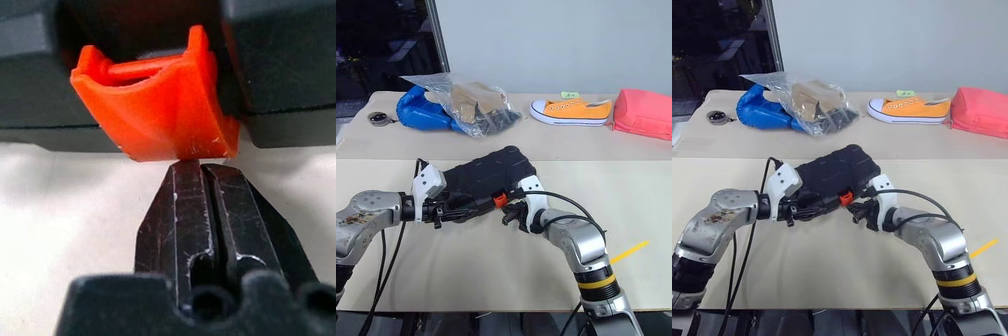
### the orange latch seen at (157, 104) vs the surface at (3, 334), which is further away
Tell me briefly.
The surface at (3, 334), by depth.

### the depth at the surface at (215, 65)? Tell me briefly.
The depth is 0.078 m.

### How far does the surface at (155, 123) lie from the point of view of this shot? Tell me briefly.
It's 0.082 m away.

### How far from the camera would you say the surface at (273, 35) is? Tell me briefly.
About 0.061 m from the camera.

### How far away does the surface at (148, 132) sit from the point where this was shot? Tell me briefly.
0.085 m, roughly.

### Can you tell how far the surface at (186, 81) is from the camera? Tell me briefly.
It's 0.072 m away.

### Need depth of the surface at (28, 271) from the camera. Tell me briefly.
0.125 m or so.

